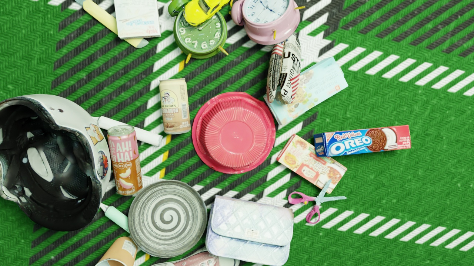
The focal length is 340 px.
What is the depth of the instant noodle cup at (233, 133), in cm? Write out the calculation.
Opposite edges: (191, 131), (275, 131)
True size ≈ 18.6 cm
Size in pixels = 275 - 191 = 84 px
Distance = focal length * true size / size in pixels = 340 * 18.6 / 84 = 75.3 cm
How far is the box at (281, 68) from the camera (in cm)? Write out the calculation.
Opposite edges: (294, 32), (286, 104)
True size ≈ 15.0 cm
Size in pixels = sqrt((294 - 286)^2 + (104 - 32)^2) = 72 px
Distance = focal length * true size / size in pixels = 340 * 15.0 / 72 = 70.8 cm
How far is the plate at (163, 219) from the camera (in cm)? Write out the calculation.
Opposite edges: (127, 218), (207, 218)
True size ≈ 18.4 cm
Size in pixels = 207 - 127 = 80 px
Distance = focal length * true size / size in pixels = 340 * 18.4 / 80 = 78.2 cm
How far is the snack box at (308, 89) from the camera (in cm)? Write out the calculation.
Opposite edges: (271, 112), (342, 69)
True size ≈ 18.3 cm
Size in pixels = sqrt((342 - 271)^2 + (112 - 69)^2) = 83 px
Distance = focal length * true size / size in pixels = 340 * 18.3 / 83 = 75.0 cm
